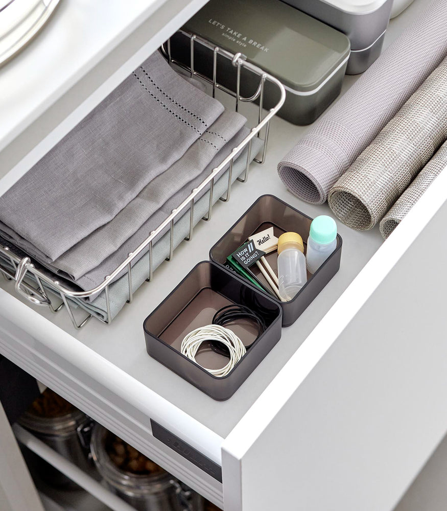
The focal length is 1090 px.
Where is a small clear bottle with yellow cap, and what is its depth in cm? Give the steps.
Pixel: (290, 264)
Edges: (290, 299), (291, 232)
Apparent size = √((291 - 290)² + (299 - 232)²) = 67 px
Actual size ≈ 7.0 cm
Depth = focal length × actual size / apparent size = 1090 × 7.0 / 67 = 113.9 cm
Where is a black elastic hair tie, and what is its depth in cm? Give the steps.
Pixel: (233, 317)
Edges: (211, 343), (253, 311)
Apparent size = √((253 - 211)² + (343 - 311)²) = 53 px
Actual size ≈ 5.5 cm
Depth = focal length × actual size / apparent size = 1090 × 5.5 / 53 = 113.1 cm
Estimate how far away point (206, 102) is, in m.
1.21
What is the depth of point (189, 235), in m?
1.17
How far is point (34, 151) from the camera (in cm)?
94.9
